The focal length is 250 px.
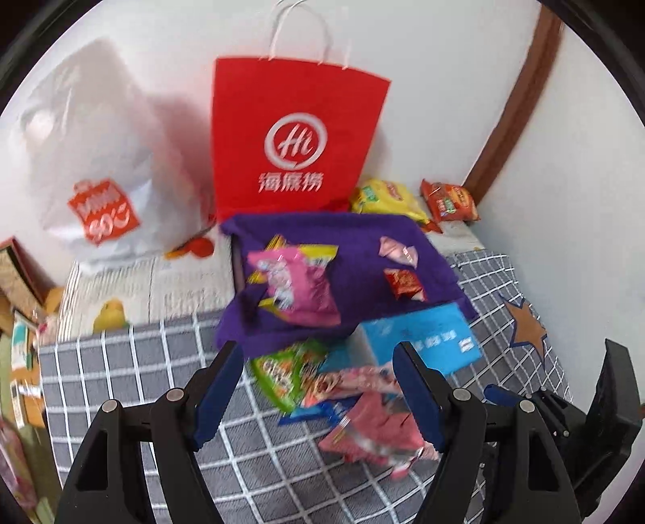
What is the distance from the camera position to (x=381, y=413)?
8.04 inches

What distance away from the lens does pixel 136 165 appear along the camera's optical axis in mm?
200

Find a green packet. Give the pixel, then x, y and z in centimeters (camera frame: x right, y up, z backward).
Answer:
(282, 375), at (-3.6, -9.6, -23.5)

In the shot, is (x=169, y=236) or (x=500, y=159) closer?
(x=169, y=236)

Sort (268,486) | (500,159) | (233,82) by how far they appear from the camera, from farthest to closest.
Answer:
(500,159)
(233,82)
(268,486)

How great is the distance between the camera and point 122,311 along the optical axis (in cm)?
25.7

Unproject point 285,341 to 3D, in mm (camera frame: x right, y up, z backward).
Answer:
(-34, -65, -255)

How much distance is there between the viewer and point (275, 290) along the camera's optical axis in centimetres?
27.5

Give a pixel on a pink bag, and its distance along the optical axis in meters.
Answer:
[298,290], 0.265 meters

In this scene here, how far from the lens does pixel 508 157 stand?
1.610 ft

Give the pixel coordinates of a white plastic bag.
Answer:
(100,161)

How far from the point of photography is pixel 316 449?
8.46 inches

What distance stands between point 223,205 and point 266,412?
0.293m

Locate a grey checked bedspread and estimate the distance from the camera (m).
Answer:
[140, 362], 0.221 m

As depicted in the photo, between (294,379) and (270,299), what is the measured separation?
96mm

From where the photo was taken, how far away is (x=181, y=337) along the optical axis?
0.253 metres

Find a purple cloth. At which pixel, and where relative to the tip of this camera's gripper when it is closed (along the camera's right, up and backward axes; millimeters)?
(354, 249), offset (61, 84, -279)

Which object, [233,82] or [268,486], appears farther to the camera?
[233,82]

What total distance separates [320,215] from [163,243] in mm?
256

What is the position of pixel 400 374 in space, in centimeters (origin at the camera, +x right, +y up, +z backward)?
(3.6, -4.1, -9.7)

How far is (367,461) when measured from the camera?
21.3 centimetres

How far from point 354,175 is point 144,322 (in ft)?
1.239
